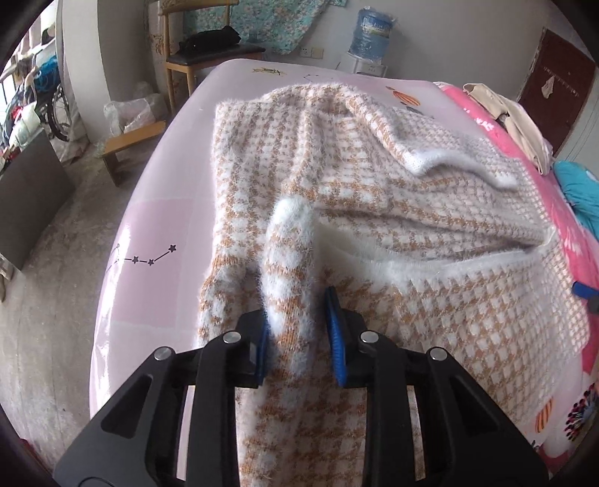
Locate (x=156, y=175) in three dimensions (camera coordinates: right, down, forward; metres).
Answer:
(-0.133, -0.059, 0.176)

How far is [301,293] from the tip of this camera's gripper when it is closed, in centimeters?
3.7

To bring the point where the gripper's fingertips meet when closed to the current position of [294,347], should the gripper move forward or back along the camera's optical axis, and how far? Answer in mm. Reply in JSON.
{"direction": "back", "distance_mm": 43}

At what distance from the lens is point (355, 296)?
12.1 cm

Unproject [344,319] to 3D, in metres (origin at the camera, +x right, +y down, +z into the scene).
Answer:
(0.018, 0.032, 0.088)

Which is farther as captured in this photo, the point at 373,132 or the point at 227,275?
the point at 373,132

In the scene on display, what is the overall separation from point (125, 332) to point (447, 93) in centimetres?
80.5

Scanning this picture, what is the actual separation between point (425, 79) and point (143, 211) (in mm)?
2228

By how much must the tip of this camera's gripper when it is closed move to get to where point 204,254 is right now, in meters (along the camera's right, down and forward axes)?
(-0.062, -0.025, 0.010)

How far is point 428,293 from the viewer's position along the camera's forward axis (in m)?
0.122

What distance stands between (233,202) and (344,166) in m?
0.088

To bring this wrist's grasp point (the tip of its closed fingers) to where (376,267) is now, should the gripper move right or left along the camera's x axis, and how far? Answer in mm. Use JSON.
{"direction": "right", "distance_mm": 45}

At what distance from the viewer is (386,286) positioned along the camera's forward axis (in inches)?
4.94

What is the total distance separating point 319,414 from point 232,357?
0.058 m

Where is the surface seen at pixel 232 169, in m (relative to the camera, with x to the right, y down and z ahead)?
(-0.048, -0.049, 0.152)

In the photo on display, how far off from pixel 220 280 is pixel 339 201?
0.088m

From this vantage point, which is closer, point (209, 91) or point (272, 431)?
point (272, 431)

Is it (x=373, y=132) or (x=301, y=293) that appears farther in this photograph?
(x=373, y=132)

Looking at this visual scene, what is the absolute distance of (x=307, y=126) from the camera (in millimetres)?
182

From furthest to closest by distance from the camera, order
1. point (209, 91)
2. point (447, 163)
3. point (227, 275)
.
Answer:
point (209, 91) > point (447, 163) > point (227, 275)

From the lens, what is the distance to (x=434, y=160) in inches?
6.19

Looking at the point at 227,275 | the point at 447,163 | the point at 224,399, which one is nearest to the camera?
the point at 224,399

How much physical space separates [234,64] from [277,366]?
21.06 inches

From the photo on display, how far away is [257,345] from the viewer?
76 millimetres

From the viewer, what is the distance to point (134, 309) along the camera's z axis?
0.377 ft

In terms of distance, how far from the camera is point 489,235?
14.9 cm

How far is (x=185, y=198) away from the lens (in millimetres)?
163
